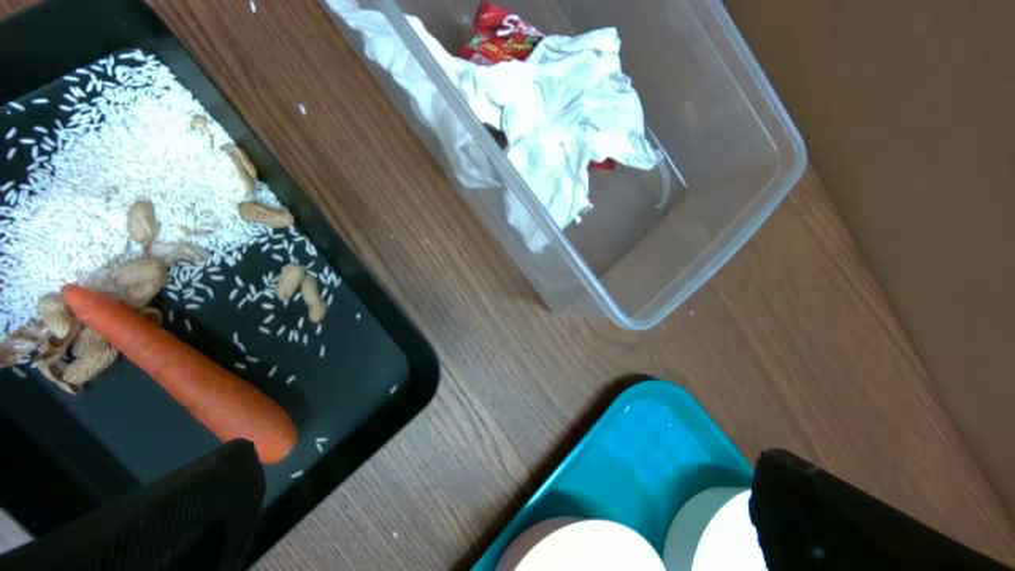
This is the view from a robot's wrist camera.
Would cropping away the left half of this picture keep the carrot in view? no
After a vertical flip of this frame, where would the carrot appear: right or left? left
